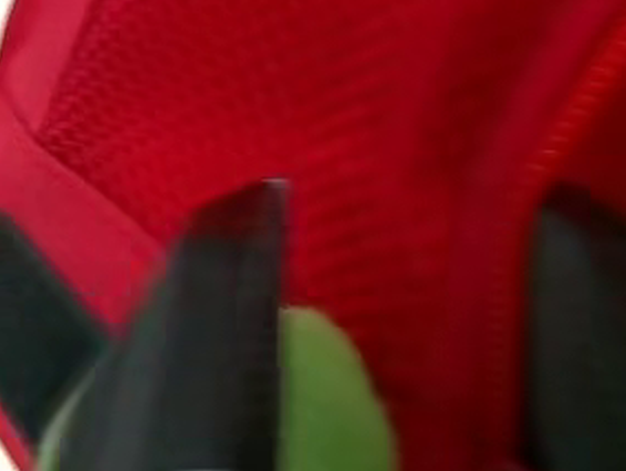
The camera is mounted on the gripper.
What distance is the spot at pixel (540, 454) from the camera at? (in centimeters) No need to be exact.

8 cm

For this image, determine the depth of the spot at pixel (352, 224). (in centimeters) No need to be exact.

11 cm

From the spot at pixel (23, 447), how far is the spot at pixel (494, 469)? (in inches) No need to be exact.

4 in

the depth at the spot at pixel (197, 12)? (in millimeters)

137 mm

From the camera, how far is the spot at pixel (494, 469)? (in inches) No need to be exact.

3 in

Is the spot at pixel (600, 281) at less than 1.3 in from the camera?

no

